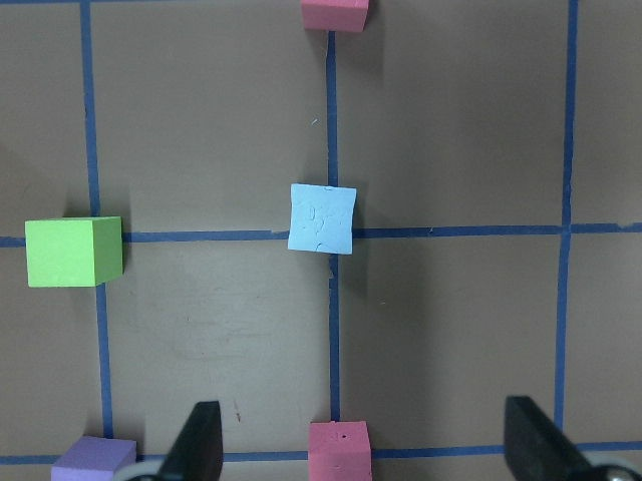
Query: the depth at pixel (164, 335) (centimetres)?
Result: 48.6 cm.
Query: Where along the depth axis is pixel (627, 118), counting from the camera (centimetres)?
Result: 47.2 cm.
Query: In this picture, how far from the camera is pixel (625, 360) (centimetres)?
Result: 49.5 cm.
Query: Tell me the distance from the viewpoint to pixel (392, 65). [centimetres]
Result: 46.4 cm.
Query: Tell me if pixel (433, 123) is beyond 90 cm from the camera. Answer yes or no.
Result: No.
